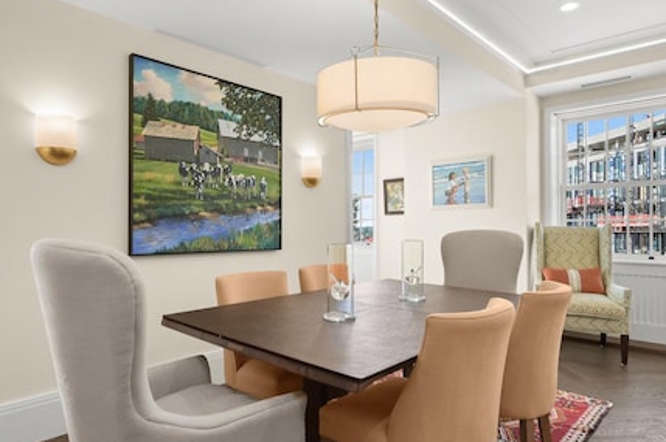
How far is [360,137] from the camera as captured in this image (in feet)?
20.8

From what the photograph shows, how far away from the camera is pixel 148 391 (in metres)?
1.13

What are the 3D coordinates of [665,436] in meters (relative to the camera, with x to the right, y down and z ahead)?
(1.80, 1.18, 2.59)

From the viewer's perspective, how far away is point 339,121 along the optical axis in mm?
2173

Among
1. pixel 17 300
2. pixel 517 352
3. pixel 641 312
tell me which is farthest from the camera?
pixel 641 312

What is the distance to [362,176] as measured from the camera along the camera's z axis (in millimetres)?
6533

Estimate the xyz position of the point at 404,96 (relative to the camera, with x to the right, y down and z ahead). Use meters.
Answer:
(0.29, -0.52, 1.92)

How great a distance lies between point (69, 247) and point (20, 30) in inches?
78.3

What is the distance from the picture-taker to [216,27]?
2.86 meters

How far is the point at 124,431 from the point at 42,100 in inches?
81.8

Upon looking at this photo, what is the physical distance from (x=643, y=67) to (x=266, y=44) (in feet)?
10.6

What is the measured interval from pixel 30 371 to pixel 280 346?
1.77m

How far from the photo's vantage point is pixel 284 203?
149 inches

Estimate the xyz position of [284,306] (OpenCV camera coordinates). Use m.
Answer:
(-0.24, 0.42, 2.21)

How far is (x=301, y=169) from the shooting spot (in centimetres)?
392

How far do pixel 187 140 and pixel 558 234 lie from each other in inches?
140

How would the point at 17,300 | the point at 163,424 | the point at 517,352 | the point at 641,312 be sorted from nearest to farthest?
the point at 163,424
the point at 517,352
the point at 17,300
the point at 641,312

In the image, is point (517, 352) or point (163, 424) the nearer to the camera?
point (163, 424)

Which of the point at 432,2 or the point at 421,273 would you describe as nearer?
the point at 421,273

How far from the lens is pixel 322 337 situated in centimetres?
163

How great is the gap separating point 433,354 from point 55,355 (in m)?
1.02

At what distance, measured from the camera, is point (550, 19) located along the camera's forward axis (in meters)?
3.55

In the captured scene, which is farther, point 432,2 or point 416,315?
point 432,2
